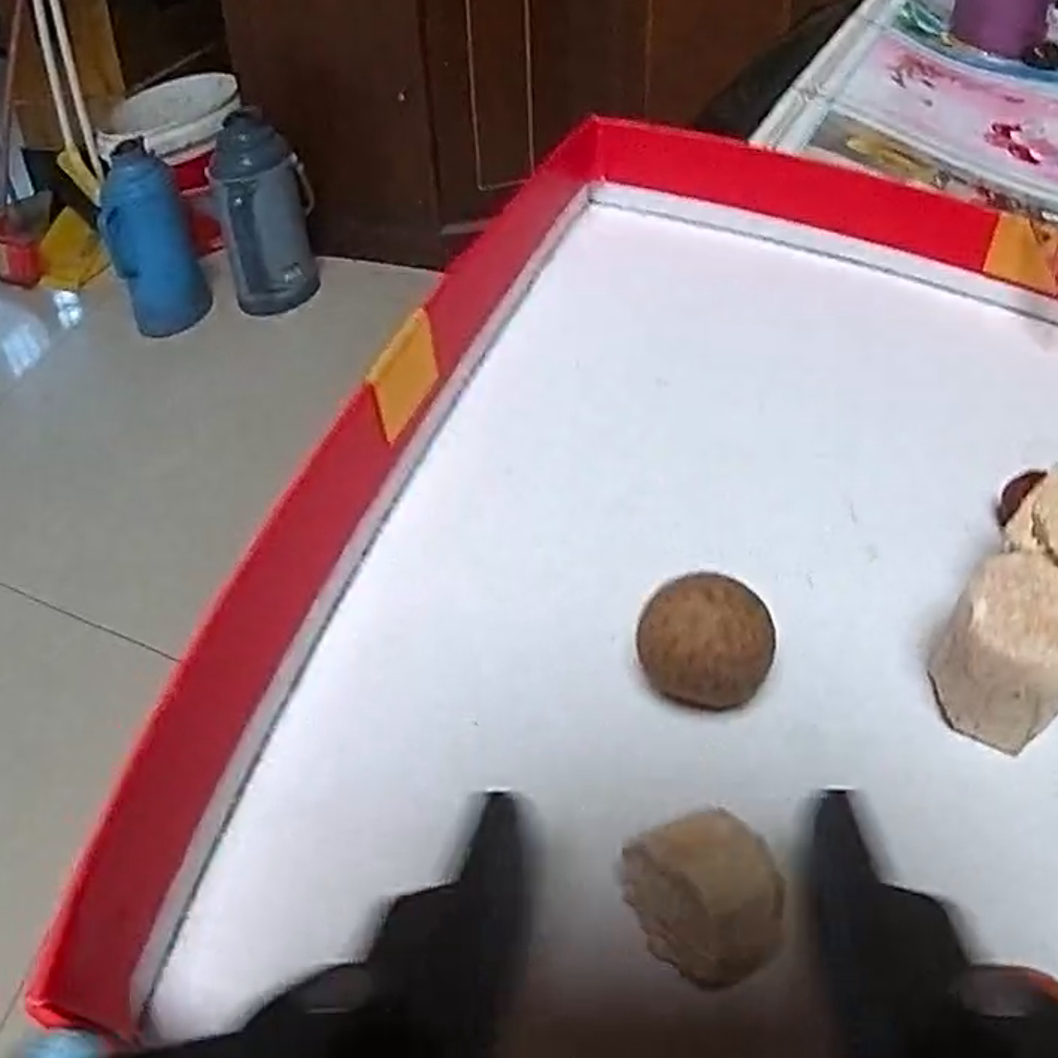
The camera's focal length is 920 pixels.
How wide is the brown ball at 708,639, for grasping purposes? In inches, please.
Around 0.9 in
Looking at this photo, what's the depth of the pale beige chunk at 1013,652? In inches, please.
Around 5.3 in
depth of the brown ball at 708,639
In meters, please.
Around 0.142 m
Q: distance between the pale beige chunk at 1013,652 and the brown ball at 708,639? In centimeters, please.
Around 4.8 cm
